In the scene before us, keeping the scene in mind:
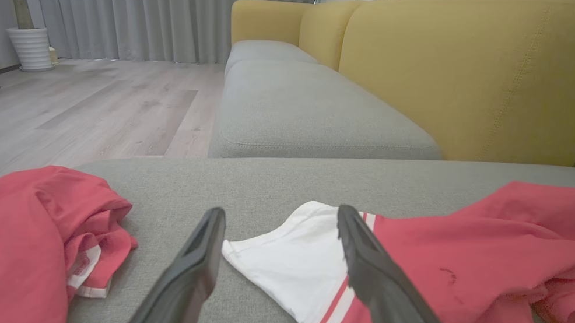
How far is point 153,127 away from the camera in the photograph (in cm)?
157.0

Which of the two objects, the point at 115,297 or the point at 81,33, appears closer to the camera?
the point at 115,297

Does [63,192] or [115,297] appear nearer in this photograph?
[115,297]

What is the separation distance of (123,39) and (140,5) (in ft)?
1.40

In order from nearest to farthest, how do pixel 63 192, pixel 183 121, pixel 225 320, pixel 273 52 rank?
pixel 225 320, pixel 63 192, pixel 183 121, pixel 273 52

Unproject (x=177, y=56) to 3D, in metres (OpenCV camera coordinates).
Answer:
(-1.333, -1.273, 3.535)

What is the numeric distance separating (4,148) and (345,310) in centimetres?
168.7

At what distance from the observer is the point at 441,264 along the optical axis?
0.21 metres

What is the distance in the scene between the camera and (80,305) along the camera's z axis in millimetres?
202

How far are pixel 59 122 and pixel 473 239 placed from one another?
6.375ft

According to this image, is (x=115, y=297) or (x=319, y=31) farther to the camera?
(x=319, y=31)

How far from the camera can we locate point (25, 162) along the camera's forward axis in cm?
112.2

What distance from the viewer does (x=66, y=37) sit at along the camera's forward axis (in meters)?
3.27

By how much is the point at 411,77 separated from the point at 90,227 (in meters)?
0.95

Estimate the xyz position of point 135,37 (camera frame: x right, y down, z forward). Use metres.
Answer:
(-1.774, -1.454, 3.386)

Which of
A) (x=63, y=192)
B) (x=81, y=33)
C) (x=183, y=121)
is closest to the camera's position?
(x=63, y=192)

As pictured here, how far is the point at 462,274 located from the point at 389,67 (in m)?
1.00

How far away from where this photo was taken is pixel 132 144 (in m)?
1.35

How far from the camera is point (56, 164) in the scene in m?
1.12

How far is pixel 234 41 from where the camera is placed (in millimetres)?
2824

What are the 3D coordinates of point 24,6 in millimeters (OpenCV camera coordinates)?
(-2392, -1422, 2545)

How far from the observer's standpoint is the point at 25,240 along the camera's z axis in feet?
0.64

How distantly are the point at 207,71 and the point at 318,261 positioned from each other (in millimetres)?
3233
